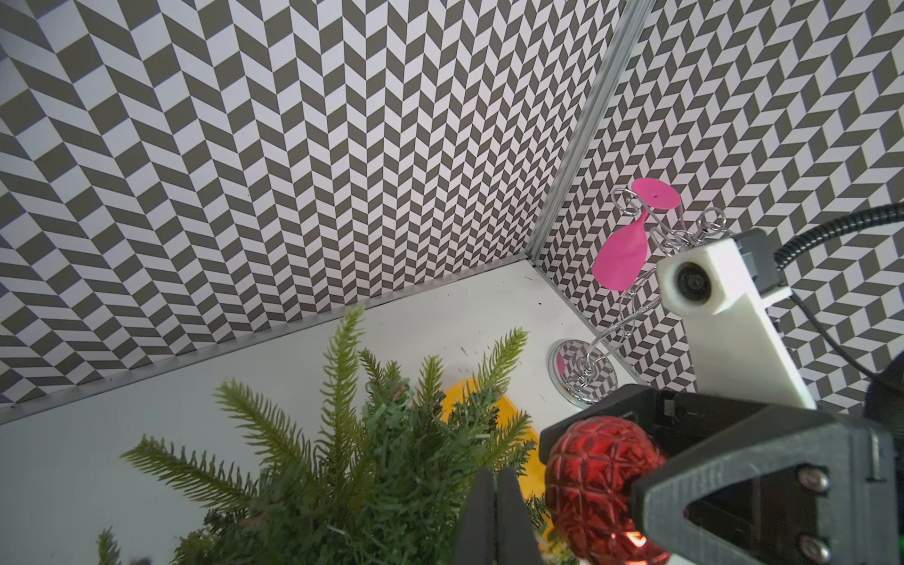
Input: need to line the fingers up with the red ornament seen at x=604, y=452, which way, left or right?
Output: right
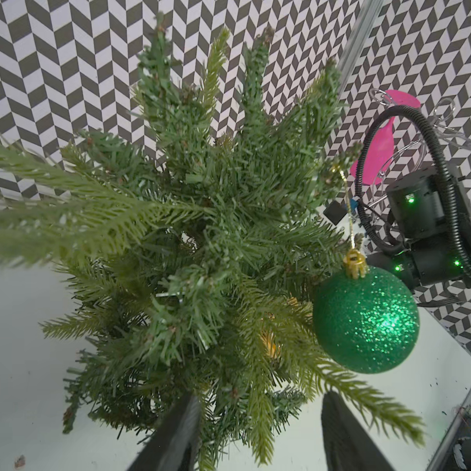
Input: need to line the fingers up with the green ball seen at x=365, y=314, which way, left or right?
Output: right
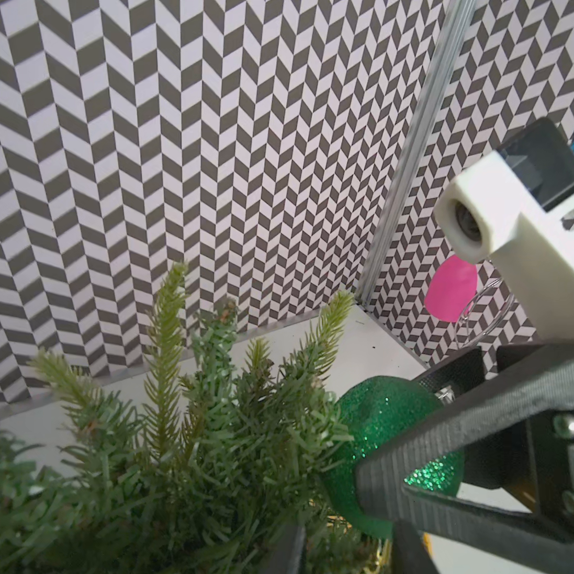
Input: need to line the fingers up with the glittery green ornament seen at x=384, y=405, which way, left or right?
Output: right
